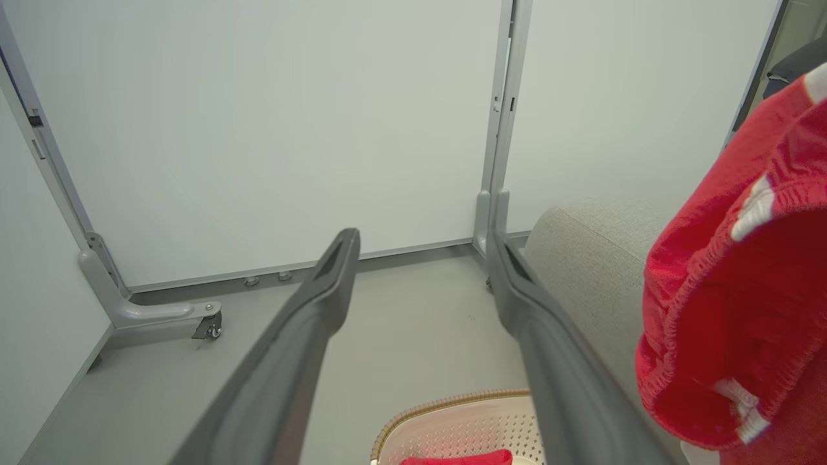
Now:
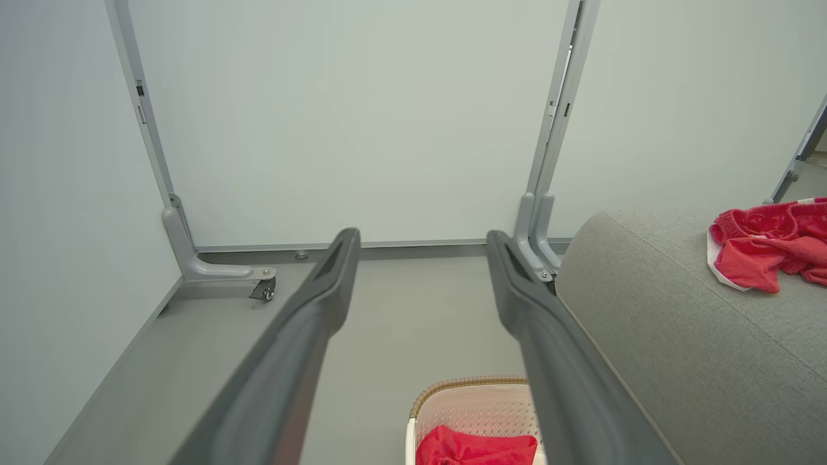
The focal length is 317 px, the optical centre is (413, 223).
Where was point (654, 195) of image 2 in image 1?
[603, 180]
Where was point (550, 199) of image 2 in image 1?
[506, 195]
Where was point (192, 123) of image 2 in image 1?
[104, 151]
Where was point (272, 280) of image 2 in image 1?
[218, 315]
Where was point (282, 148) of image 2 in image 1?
[213, 169]
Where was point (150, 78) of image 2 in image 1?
[46, 106]
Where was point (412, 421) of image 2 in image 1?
[374, 462]
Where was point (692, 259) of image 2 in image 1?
[645, 248]
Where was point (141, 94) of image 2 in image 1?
[37, 125]
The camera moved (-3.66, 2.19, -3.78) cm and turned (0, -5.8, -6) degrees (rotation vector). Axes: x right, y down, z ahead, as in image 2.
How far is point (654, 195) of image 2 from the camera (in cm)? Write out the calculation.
Match in image 1: (603, 180)
Lens distortion: small
With the camera's turn undone = (603, 180) rotated by (0, 5.8, 6) degrees = (653, 200)
Parallax in y = 200 - 195 = 5 px, too small to triangulate
Estimated depth ≈ 101.2 cm
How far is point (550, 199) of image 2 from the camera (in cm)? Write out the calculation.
Match in image 1: (506, 195)
Lens distortion: small
With the camera's turn undone = (506, 195) rotated by (0, 5.8, 6) degrees = (545, 206)
Parallax in y = 206 - 199 = 7 px, too small to triangulate
Estimated depth ≈ 95.0 cm
